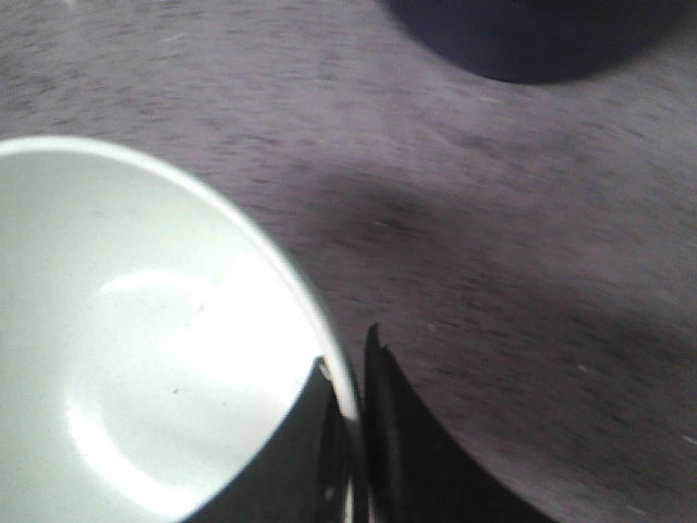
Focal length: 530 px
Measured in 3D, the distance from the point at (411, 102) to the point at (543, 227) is 78 millimeters.
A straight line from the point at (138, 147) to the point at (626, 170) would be 217 millimeters long.
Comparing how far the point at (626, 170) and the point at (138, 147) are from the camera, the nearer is the point at (626, 170).
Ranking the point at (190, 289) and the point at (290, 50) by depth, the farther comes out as the point at (290, 50).
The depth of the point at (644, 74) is 222 millimeters.
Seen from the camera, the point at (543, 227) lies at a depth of 221 millimeters.
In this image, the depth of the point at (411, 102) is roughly 236 millimeters.
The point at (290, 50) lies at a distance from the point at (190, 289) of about 147 millimeters.
